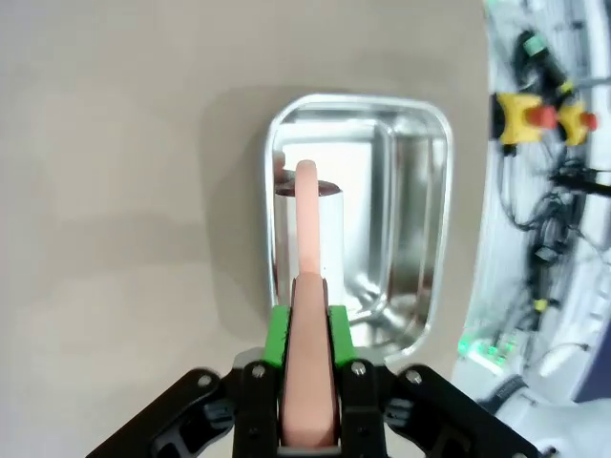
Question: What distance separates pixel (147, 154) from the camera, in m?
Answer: 0.196 metres

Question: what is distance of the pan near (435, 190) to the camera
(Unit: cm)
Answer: 23.0 centimetres

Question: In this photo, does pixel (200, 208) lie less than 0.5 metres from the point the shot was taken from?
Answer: yes

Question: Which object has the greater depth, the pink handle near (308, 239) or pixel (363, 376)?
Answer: the pink handle near (308, 239)

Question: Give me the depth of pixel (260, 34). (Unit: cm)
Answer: 20.0 centimetres

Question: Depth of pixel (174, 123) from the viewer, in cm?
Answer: 19.7 centimetres

